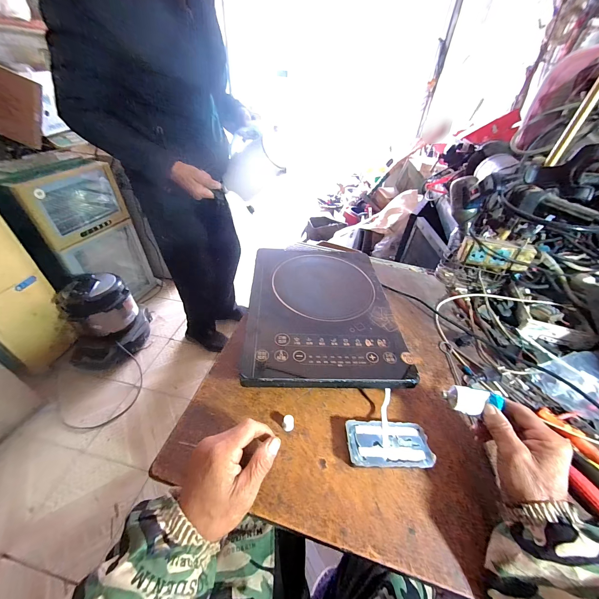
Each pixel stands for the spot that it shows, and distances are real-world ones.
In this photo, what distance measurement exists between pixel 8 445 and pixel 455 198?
182.9 cm

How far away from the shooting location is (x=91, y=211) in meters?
1.380

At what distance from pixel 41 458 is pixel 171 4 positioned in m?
1.559

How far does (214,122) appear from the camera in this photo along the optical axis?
0.858 meters

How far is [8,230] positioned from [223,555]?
1.410 metres

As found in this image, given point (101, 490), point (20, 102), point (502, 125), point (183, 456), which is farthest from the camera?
point (502, 125)

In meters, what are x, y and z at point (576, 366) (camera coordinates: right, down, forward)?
(0.510, 0.123, 0.478)

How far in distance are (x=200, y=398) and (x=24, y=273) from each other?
129.6cm

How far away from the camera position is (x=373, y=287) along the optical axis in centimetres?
53.8

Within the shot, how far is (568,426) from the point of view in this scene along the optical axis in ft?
1.318

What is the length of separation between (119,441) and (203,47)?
143.8 cm

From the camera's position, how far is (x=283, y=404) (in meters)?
0.402

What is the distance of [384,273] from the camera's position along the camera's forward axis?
680 mm

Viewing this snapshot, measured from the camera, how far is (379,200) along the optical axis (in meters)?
2.281

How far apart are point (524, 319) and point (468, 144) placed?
127.8 centimetres

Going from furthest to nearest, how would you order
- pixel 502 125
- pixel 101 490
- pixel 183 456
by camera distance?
pixel 502 125 > pixel 101 490 > pixel 183 456

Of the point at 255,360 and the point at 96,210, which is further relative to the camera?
the point at 96,210

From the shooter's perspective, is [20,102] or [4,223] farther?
[20,102]

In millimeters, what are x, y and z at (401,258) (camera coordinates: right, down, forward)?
(534, -215, 1355)

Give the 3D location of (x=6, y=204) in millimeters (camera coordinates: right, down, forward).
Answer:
(-1174, -380, 1038)

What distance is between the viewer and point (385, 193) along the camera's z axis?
2.303 meters

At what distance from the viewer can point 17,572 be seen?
2.661 feet

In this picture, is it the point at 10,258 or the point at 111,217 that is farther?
the point at 111,217
